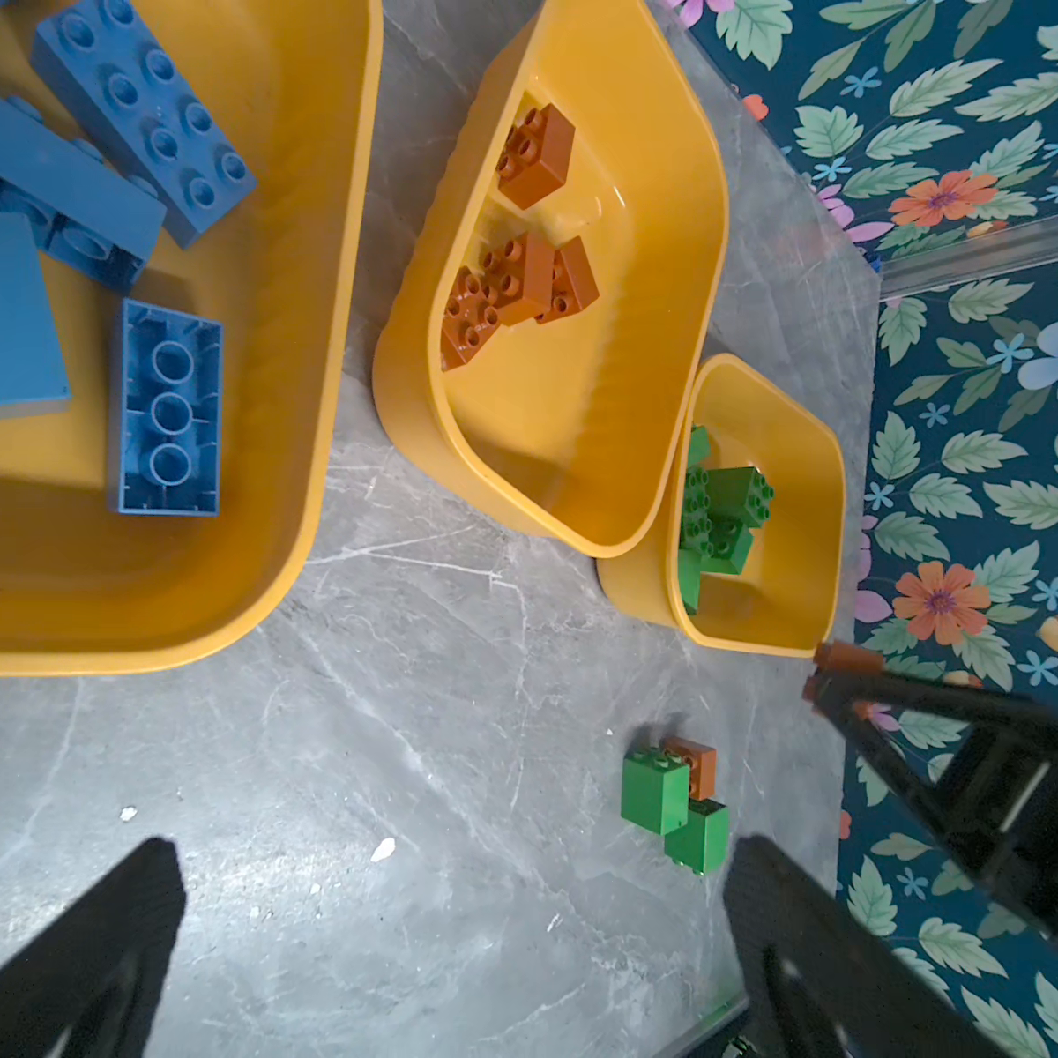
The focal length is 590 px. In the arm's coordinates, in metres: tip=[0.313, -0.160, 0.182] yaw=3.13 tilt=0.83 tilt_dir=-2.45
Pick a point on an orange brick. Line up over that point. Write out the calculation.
Orange brick: at (533, 163)
Where the gripper would land: (171, 691)
Gap right in the image ≈ 0.152 m
Gap up in the image ≈ 0.230 m
Image right, in the arm's axes = (cos(yaw), sin(yaw)) = (cos(3.13), sin(3.13)) = (-1.000, 0.012)
Image up, in the arm's axes = (-sin(yaw), cos(yaw)) = (-0.012, -1.000)
Move = gap right × image right + gap up × image up = 0.152 × (-1.000, 0.012) + 0.230 × (-0.012, -1.000) = (-0.155, -0.228) m
Target = tip + move = (0.313, -0.160) + (-0.155, -0.228) = (0.158, -0.388) m
Distance to move = √((-0.155)² + (-0.228)²) = 0.276 m
Already lined up (within 0.02 m)? 0.276 ≥ 0.02, so no
